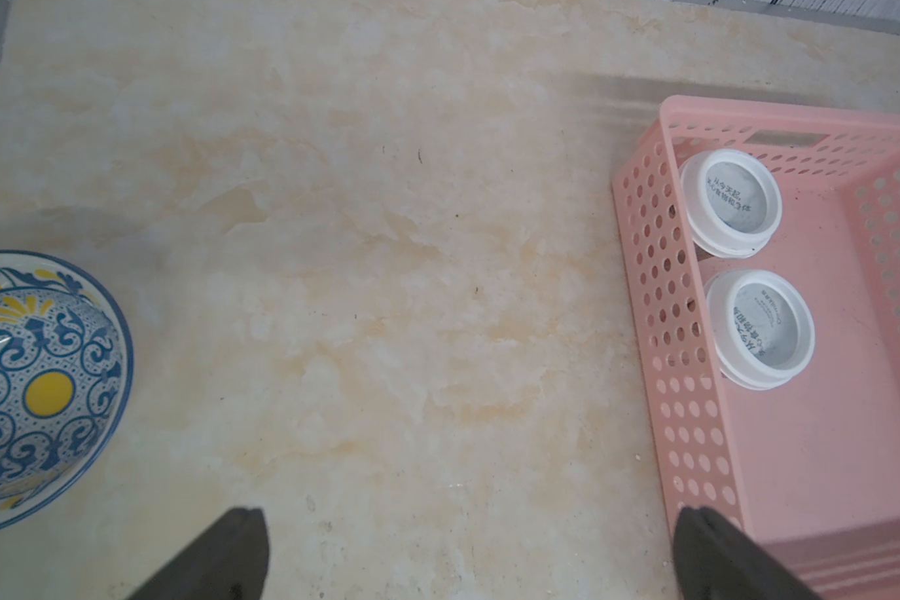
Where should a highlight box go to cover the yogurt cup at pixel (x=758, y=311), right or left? Right
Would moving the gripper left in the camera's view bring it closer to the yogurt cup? No
